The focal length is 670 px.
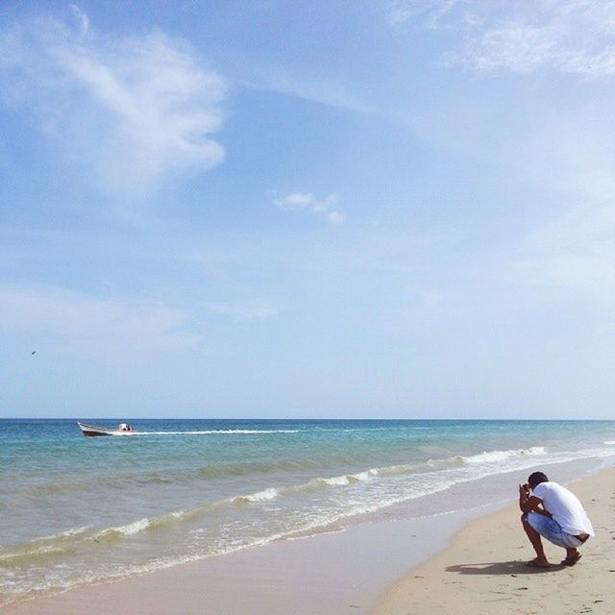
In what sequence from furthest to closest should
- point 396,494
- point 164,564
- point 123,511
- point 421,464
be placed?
point 421,464
point 396,494
point 123,511
point 164,564

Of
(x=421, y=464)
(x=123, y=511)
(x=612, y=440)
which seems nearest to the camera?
(x=123, y=511)

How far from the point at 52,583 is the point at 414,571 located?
4109 mm

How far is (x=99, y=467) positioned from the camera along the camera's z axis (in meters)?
21.3

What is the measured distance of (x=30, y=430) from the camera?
78.4 metres

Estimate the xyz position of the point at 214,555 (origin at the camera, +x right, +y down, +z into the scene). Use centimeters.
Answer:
(-123, 329, 888)

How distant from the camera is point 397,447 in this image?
36594 mm

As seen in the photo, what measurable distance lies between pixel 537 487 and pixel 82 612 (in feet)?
16.4

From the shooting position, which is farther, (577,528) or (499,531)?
(499,531)

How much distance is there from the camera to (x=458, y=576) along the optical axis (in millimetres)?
7418

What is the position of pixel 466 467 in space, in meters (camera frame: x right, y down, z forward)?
(5.76, 5.79, 24.27)

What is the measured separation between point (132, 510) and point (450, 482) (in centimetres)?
937

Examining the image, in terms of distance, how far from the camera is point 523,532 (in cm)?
1005

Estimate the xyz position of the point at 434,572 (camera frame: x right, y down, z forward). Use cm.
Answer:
(147, 306, 774)

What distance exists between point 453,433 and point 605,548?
62345 millimetres

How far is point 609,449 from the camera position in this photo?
3828cm

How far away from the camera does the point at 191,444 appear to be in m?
39.9

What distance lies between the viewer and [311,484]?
1702cm

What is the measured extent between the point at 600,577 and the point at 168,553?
210 inches

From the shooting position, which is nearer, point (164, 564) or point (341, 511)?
point (164, 564)

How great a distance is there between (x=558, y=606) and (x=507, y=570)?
165 centimetres

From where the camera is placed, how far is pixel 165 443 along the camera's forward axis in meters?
41.8
